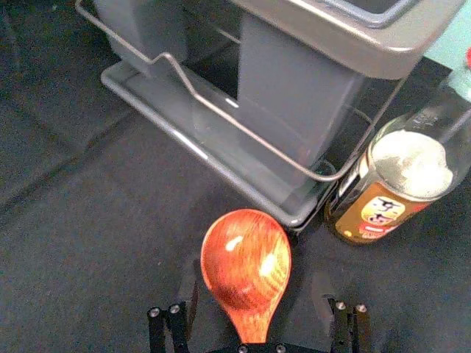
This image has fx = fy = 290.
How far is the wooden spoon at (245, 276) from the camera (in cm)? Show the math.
Physical size ≈ 5.7 cm
Edges: (202, 276), (290, 276)
Size in the image = 290 - 202 = 88 px
Distance = focal length * physical size / size in the image = 290 * 5.7 / 88 = 18.8 cm
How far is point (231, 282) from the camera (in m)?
0.191
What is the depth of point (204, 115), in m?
0.248
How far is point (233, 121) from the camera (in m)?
0.191
